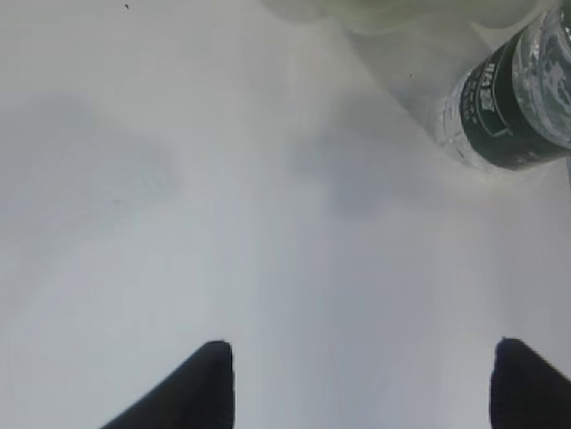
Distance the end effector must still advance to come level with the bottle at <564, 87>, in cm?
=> 9.2 cm.
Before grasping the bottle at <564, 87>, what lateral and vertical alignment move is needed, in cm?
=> Right by 6.9 cm, up by 5.3 cm.
